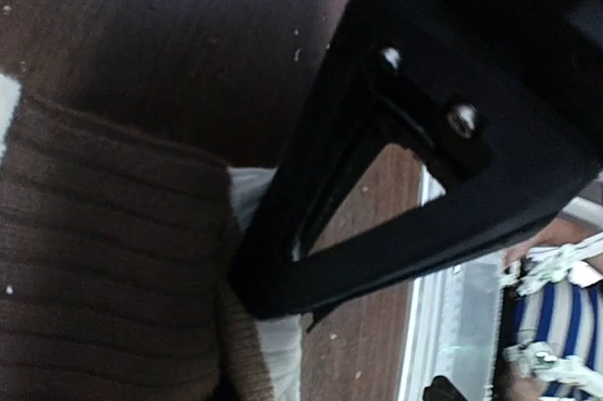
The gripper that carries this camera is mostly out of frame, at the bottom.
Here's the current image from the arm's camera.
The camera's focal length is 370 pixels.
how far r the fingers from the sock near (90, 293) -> ~7.0 centimeters.
